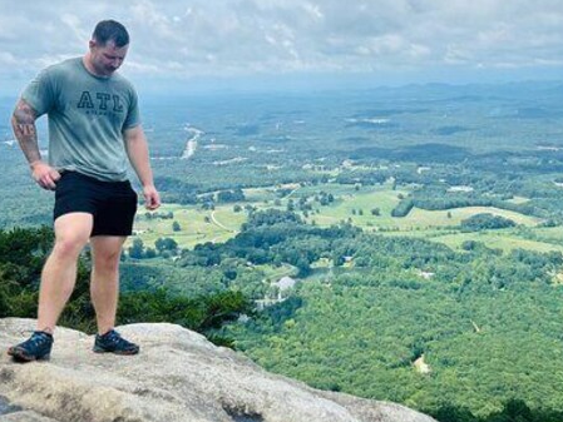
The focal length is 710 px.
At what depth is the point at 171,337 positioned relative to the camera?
10.2 metres

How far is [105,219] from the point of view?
25.5ft

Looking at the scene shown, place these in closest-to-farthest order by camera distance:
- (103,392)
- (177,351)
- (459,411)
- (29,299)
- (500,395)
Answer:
(103,392) → (177,351) → (29,299) → (459,411) → (500,395)

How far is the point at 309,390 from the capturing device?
8983mm

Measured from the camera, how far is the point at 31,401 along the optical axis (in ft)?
21.2

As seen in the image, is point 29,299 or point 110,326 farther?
point 29,299

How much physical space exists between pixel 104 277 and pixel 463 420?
3795 centimetres

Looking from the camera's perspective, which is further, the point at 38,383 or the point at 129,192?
the point at 129,192

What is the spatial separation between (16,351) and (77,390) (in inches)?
45.6

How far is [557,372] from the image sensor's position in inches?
3023

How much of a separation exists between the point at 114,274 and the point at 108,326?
2.10ft

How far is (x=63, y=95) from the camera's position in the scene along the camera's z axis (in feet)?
24.5

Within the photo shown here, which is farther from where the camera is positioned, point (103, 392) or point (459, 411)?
point (459, 411)

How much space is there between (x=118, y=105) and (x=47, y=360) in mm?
2740

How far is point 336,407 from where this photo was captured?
311 inches

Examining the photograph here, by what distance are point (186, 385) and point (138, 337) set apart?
2.66 m

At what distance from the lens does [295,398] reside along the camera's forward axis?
768 centimetres

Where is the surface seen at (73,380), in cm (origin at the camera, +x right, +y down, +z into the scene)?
(-187, 153, 666)

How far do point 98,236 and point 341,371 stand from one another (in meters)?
71.0

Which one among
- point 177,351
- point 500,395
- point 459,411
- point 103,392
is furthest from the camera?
point 500,395

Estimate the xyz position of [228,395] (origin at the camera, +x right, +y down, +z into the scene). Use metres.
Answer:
(-0.53, 1.89, 7.42)

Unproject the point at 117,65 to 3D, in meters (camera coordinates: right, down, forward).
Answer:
(-1.71, -1.52, 7.63)

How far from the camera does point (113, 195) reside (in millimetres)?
7751
